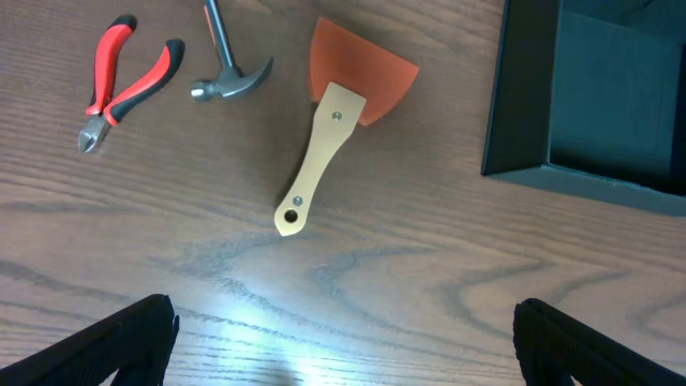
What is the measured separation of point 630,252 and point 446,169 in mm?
201

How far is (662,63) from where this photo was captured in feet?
1.135

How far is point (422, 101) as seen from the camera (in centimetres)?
30.9

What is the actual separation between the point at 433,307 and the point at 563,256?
0.133 meters

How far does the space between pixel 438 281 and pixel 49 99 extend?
1.126 feet

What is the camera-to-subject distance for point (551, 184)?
0.284m

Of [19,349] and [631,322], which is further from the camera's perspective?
[631,322]

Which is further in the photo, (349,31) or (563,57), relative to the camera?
(563,57)

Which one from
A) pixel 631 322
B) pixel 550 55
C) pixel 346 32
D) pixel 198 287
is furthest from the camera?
pixel 631 322

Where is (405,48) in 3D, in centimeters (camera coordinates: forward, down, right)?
(31.0, -12.9, 5.3)

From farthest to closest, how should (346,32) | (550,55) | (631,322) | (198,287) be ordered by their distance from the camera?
(631,322)
(346,32)
(198,287)
(550,55)

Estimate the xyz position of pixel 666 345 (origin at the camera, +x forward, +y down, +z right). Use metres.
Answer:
(0.329, 0.145, 0.305)

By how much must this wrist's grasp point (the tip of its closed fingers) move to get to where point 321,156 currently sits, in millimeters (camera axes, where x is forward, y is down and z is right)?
(183, -64, -19)

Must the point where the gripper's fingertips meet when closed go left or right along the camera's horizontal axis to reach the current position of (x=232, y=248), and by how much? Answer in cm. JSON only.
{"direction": "left", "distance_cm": 9.0}

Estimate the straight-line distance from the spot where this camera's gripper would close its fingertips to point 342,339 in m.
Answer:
0.209

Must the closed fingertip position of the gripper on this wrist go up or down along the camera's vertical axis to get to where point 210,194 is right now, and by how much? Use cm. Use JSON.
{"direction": "up", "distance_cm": 3.3}

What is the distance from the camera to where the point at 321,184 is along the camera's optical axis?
0.954 feet

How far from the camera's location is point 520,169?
25.7 centimetres

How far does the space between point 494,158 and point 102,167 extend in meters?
0.318

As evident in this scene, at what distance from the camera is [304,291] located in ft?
0.930

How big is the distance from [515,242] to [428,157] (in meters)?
0.111

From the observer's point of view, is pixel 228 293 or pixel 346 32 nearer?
pixel 228 293

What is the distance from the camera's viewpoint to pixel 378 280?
29.3cm

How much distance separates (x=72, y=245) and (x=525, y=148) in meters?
0.347

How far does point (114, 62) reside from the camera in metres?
0.270

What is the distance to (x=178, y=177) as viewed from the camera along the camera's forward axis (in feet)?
0.900

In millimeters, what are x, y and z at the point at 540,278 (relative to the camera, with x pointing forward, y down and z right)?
(314, 77, 177)
